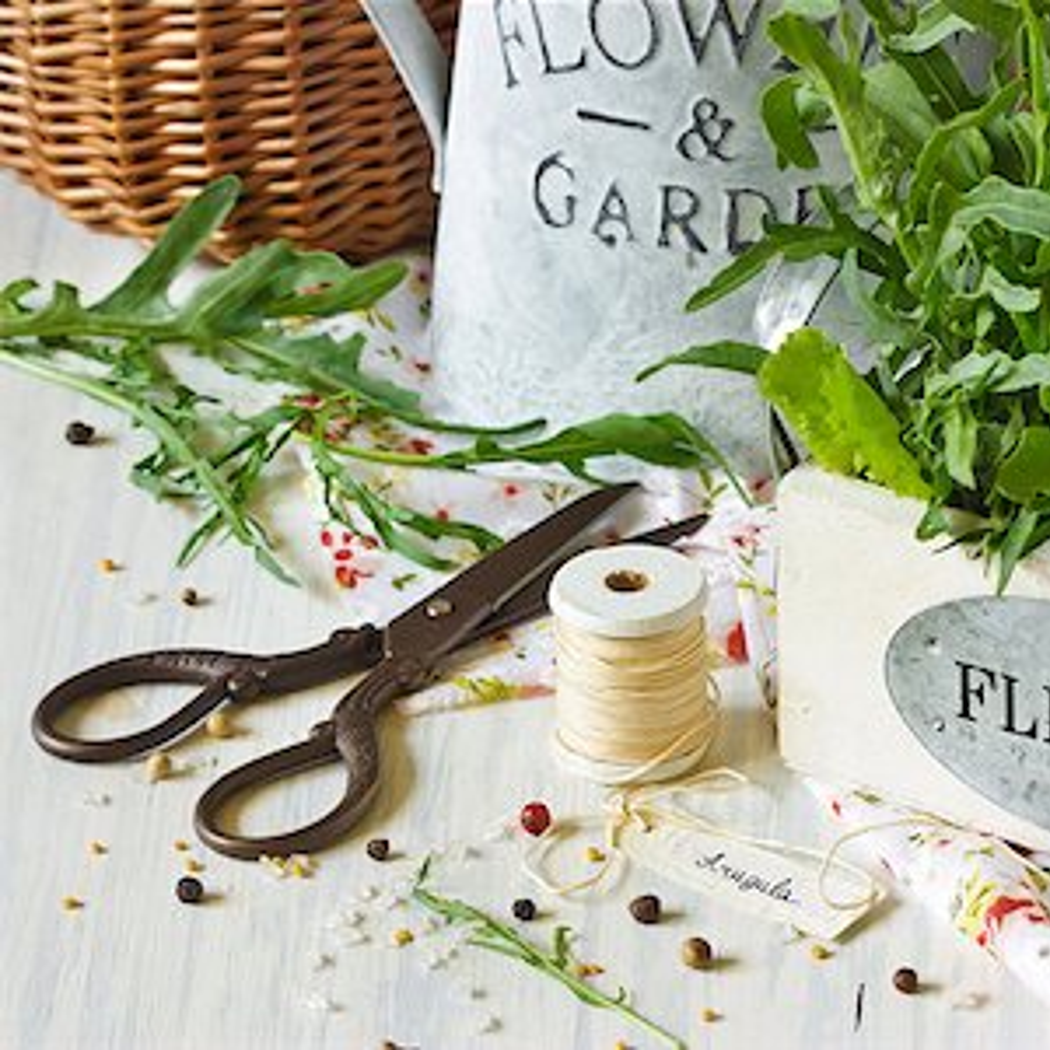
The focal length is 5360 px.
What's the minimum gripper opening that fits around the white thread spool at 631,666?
Best guess: 30 mm.
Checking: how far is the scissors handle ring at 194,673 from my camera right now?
Depth: 1117 mm.
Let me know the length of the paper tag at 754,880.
51 mm, roughly.
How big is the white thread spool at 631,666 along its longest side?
I make the white thread spool at 631,666 about 48 mm.
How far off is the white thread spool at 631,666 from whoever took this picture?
1072 mm, roughly.
